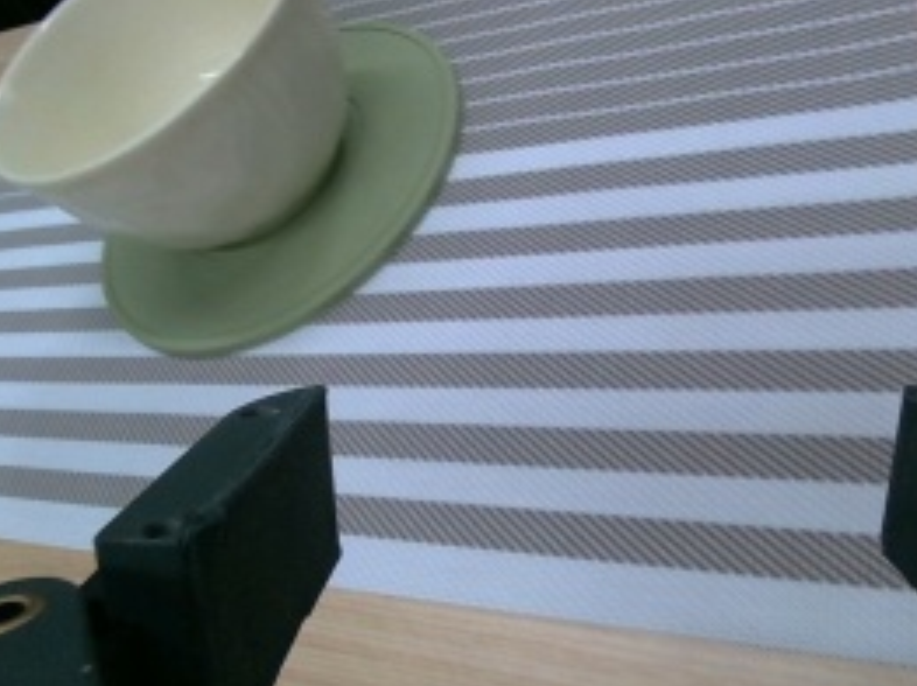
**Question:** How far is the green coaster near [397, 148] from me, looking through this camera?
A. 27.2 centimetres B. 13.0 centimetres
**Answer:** A

